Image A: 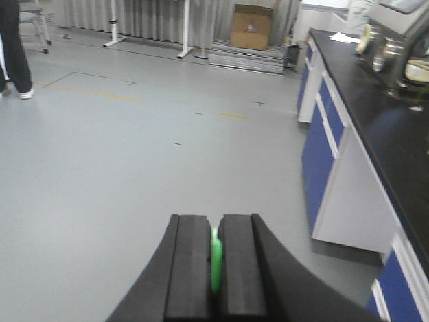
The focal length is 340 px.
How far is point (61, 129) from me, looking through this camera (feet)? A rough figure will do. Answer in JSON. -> {"result_ft": 8}
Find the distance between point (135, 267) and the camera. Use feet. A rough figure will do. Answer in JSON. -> {"result_ft": 4}
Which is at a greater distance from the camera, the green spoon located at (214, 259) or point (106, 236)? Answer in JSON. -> {"result": "point (106, 236)"}
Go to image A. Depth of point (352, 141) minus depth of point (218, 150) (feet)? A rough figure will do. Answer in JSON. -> {"result_ft": -3}
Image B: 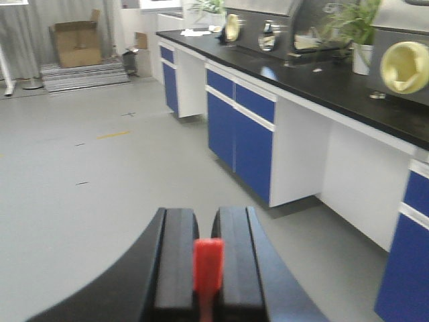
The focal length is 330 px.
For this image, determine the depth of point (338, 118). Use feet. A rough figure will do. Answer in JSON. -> {"result_ft": 4}
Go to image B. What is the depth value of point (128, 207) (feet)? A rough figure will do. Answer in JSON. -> {"result_ft": 6}
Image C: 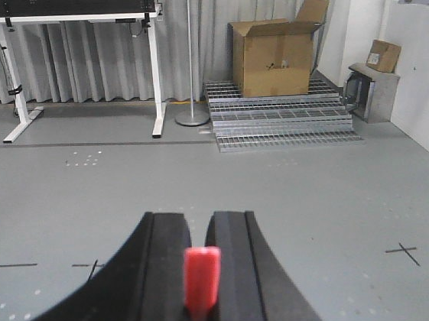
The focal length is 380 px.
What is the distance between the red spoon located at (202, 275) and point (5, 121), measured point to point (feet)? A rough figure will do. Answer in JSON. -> {"result_ft": 11}
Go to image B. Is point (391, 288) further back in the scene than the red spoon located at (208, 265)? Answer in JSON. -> {"result": true}
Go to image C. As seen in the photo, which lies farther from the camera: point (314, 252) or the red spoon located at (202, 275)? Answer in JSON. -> {"result": "point (314, 252)"}
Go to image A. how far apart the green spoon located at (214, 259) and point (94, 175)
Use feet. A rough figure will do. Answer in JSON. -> {"result_ft": 6}
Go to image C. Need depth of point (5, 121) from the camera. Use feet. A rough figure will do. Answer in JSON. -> {"result_ft": 9}
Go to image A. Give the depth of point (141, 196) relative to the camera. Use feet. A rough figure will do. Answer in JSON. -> {"result_ft": 6}
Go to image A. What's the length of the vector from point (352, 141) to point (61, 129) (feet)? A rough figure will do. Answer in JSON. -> {"result_ft": 6}
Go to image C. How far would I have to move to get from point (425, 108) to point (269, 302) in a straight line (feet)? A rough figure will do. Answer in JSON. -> {"result_ft": 9}
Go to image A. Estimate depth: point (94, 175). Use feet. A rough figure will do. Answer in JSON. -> {"result_ft": 6}
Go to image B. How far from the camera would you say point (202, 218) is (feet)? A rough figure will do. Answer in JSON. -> {"result_ft": 6}
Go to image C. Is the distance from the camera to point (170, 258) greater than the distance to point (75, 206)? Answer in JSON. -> {"result": false}
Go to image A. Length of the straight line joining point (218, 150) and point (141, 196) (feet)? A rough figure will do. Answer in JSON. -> {"result_ft": 3}
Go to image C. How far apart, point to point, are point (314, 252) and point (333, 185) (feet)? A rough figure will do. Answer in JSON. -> {"result_ft": 2}
